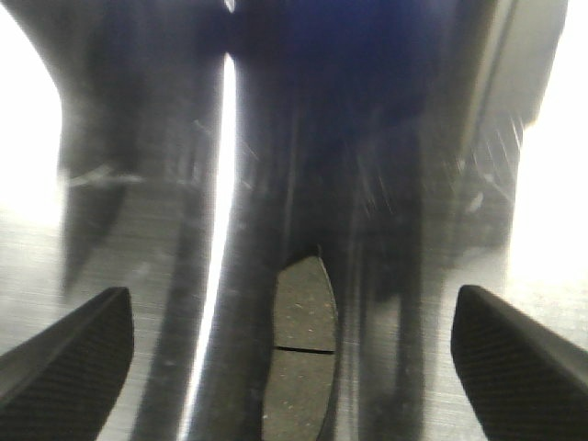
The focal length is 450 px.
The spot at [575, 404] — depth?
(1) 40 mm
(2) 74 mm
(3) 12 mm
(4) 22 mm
2
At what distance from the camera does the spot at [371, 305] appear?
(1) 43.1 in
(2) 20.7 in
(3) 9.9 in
3
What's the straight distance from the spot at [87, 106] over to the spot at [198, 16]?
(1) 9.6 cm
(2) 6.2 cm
1
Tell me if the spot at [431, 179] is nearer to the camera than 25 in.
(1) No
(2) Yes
2
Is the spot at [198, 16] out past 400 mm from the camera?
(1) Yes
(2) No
2
